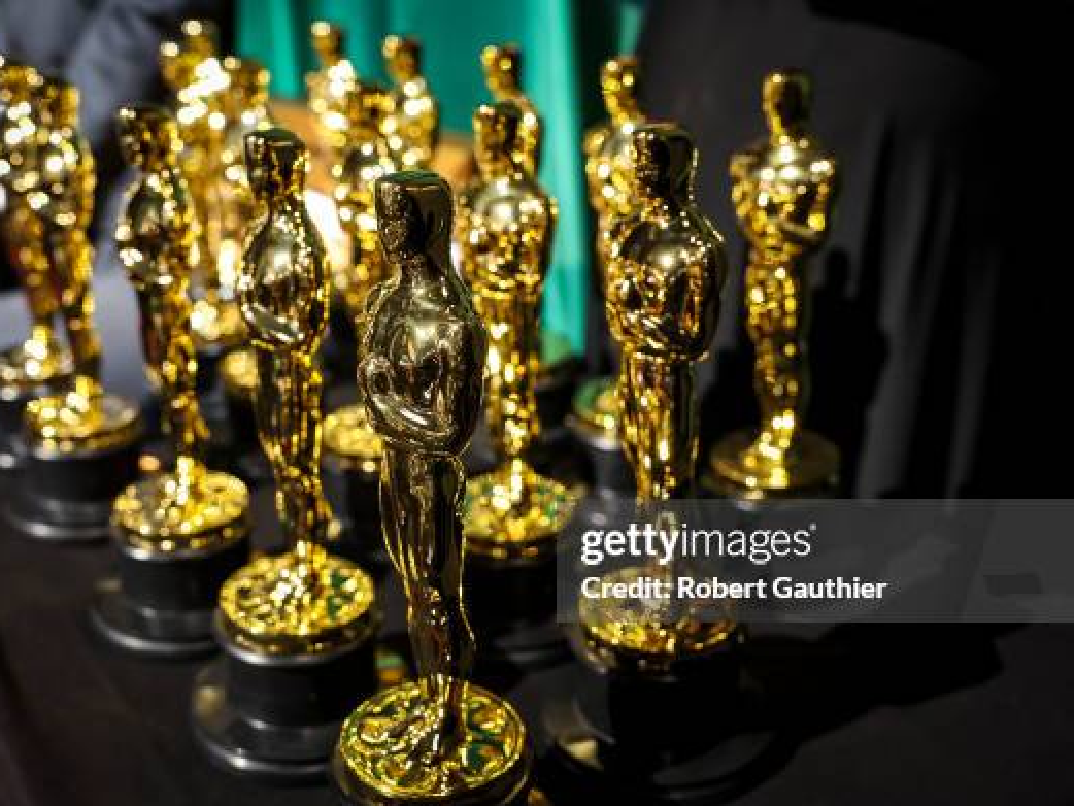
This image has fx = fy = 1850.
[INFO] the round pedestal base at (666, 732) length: 0.115 m
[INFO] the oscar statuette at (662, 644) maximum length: 0.339 m
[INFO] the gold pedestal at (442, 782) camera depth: 0.856 m
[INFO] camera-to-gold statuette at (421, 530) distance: 0.854 m
